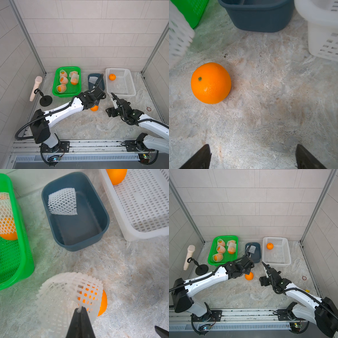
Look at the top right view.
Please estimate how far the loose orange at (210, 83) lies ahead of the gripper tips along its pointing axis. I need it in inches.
~3.8 in
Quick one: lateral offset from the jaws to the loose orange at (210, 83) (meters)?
Left: 0.072 m
